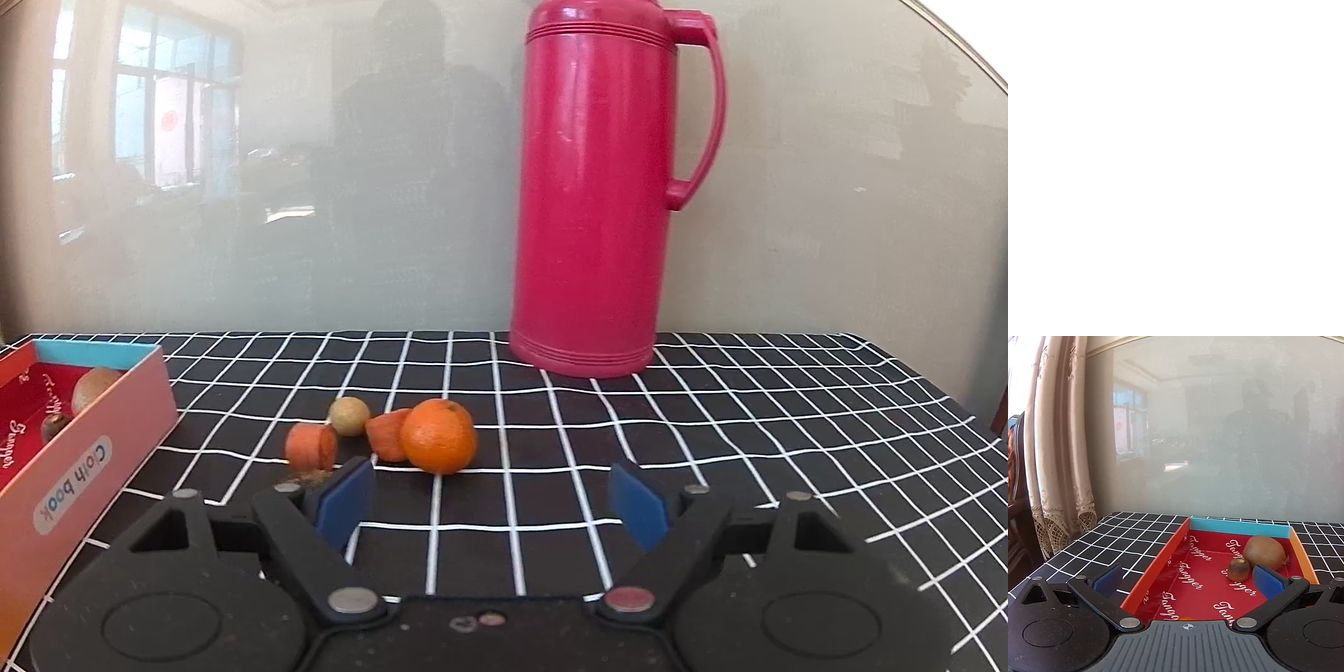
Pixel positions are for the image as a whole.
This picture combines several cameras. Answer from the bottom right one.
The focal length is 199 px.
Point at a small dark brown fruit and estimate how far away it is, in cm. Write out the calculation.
Position in the image: (1238, 569)
Endpoints: (1237, 582), (1239, 557)
Size in pixels = sqrt((1239 - 1237)**2 + (582 - 557)**2) = 25 px
Real size ~ 3.3 cm
Depth = focal length * real size / size in pixels = 199 * 3.3 / 25 = 26.3 cm
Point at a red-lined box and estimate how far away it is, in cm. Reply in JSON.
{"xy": [1159, 568], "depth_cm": 21.8}
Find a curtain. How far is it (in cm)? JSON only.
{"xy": [1061, 453], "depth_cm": 47.9}
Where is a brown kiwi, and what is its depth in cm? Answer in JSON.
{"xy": [1264, 551], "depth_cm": 25.6}
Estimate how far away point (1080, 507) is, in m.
0.537
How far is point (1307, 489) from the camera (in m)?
0.448
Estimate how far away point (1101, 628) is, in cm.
5.4
